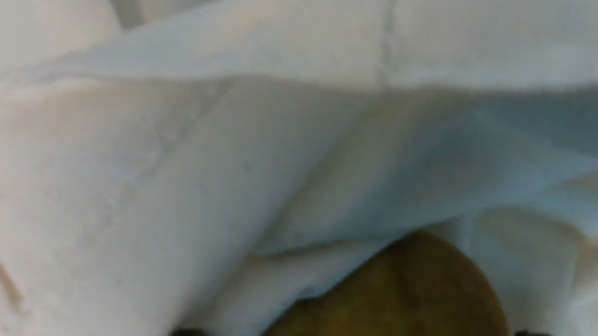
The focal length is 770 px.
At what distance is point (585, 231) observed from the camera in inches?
6.10

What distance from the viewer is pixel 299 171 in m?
0.120

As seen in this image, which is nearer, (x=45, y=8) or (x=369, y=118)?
(x=369, y=118)

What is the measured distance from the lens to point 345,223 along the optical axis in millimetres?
118

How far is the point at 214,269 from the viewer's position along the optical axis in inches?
4.54

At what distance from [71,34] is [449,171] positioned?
0.124 m

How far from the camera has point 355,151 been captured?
12.3cm

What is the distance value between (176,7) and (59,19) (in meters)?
0.031

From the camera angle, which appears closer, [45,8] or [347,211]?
[347,211]

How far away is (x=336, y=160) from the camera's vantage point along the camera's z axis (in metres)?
0.122

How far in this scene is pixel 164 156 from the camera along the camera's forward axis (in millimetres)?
122

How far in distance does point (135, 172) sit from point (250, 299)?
0.028 m

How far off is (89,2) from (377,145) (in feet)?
0.383

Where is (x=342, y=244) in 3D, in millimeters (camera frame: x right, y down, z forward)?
(7, 12, 117)

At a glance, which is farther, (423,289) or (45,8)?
(45,8)

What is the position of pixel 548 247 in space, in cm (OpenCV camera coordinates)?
(5.1, 1.6, 15.4)

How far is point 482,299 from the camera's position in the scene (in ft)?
0.390

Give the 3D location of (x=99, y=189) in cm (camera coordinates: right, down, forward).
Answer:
(-3.1, 0.3, 12.4)

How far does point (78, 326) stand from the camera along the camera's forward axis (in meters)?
0.124
